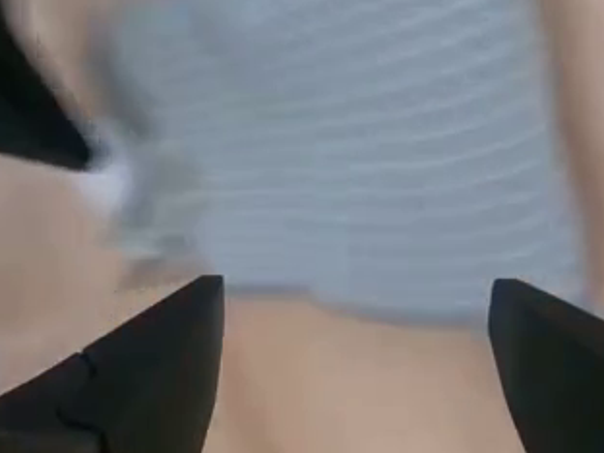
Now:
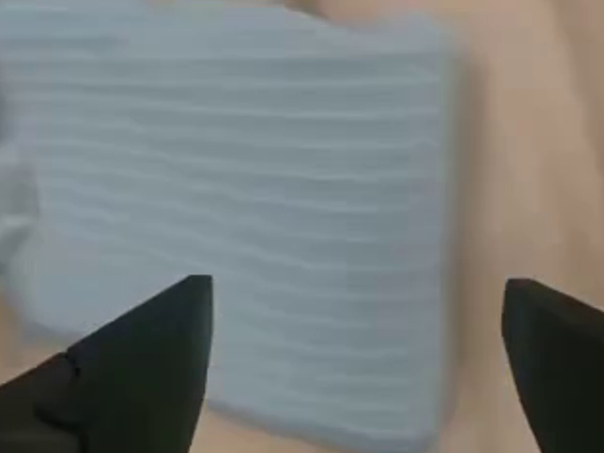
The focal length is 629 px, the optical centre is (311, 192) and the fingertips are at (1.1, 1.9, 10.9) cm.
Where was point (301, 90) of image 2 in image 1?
[382, 9]
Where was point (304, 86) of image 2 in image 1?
[384, 4]
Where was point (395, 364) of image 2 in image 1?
[530, 234]
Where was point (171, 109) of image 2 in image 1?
[278, 65]
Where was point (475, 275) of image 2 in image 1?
[587, 128]
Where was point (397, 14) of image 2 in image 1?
out of view
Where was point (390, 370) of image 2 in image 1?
[526, 240]
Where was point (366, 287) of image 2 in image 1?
[484, 169]
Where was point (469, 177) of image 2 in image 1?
[557, 37]
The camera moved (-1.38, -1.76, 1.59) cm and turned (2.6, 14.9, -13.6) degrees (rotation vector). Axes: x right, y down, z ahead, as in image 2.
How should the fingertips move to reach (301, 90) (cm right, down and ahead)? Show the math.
Same point in image 1: (382, 9)
Lens distortion: small
Corrected for the turn = (382, 9) rotated by (-2.6, -14.9, 13.6) degrees = (256, 42)
Parallax in y = 42 - 90 = -48 px
Pixels from centre = 42 - 192 = -150 px
Depth = (focal length * move down - pixels from centre * move ahead) / parallax = (629 * (-1.76) - (-150) * 1.59) / (-48) = (-1107.04 - (-238.5)) / (-48) = -868.54 / (-48) = 18.1 cm
Right of the camera = (x - centre x) * depth / focal length = (301 - 311) * 18.1 / 629 = -0.3 cm
Down from the camera = (y - centre y) * depth / focal length = (90 - 192) * 18.1 / 629 = -2.9 cm
Offset = (right, down, depth) - fingertips = (-0.3, -2.9, 18.1) - (1.1, 1.9, 10.9) = (-1.4, -4.8, 7.2) cm
Between the fingers? no
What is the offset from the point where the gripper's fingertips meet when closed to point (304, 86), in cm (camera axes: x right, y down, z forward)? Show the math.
Same point in image 1: (384, 4)
Lens distortion: small
Corrected for the turn = (384, 4) rotated by (-2.6, -14.9, 13.6) degrees = (259, 38)
Parallax in y = 38 - 86 = -48 px
Pixels from centre = 38 - 192 = -154 px
Depth = (focal length * move down - pixels from centre * move ahead) / parallax = (629 * (-1.76) - (-154) * 1.59) / (-48) = (-1107.04 - (-244.86)) / (-48) = -862.18 / (-48) = 18.0 cm
Right of the camera = (x - centre x) * depth / focal length = (304 - 311) * 18.0 / 629 = -0.2 cm
Down from the camera = (y - centre y) * depth / focal length = (86 - 192) * 18.0 / 629 = -3.0 cm
Offset = (right, down, depth) - fingertips = (-0.2, -3.0, 18.0) - (1.1, 1.9, 10.9) = (-1.3, -4.9, 7.1) cm
Between the fingers? no
